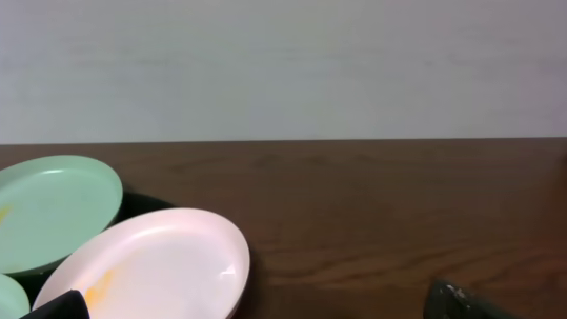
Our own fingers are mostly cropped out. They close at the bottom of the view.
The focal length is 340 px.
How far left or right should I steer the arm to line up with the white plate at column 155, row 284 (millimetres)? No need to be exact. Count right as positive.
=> -83
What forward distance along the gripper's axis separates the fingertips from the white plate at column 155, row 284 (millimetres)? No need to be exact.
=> 170
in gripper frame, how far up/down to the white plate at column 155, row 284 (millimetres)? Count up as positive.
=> -134
